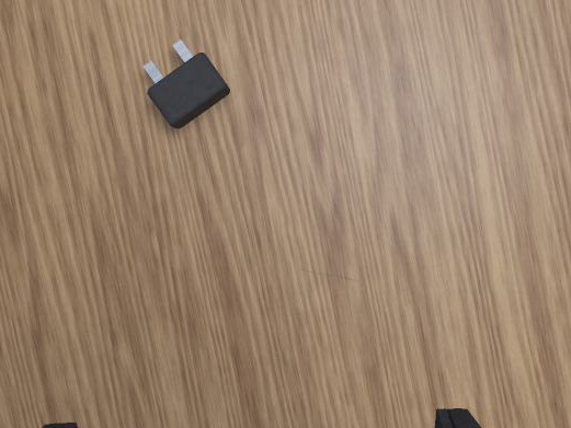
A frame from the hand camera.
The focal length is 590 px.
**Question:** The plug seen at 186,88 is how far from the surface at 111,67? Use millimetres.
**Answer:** Measured in 3D, the distance from the surface at 111,67 to the plug seen at 186,88 is 60 millimetres.

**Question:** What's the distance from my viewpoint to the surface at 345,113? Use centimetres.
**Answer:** The depth of the surface at 345,113 is 37.5 centimetres.

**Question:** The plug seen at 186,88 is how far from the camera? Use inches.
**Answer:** In this image, the depth of the plug seen at 186,88 is roughly 13.9 inches.

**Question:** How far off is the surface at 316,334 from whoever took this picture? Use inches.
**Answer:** From the viewpoint of this photo, the surface at 316,334 is 15.0 inches away.

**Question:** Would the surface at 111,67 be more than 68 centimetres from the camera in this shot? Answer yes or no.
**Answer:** No.

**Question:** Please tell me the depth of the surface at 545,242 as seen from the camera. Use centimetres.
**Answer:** In camera coordinates, the surface at 545,242 has a depth of 37.3 centimetres.

